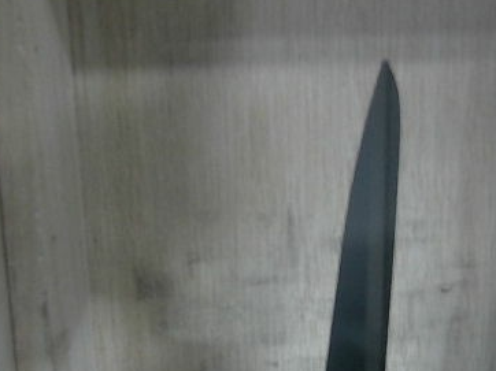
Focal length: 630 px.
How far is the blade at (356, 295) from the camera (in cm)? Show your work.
Actual span ~ 1.2 cm
Edges: (337, 293), (390, 299)
Span in the image = sqrt((390 - 337)**2 + (299 - 293)**2) = 53 px
Distance from the camera = focal length * actual span / span in the image = 630 * 1.2 / 53 = 14.3 cm
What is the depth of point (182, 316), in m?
0.208
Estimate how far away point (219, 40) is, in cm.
19.2
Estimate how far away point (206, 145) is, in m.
0.198
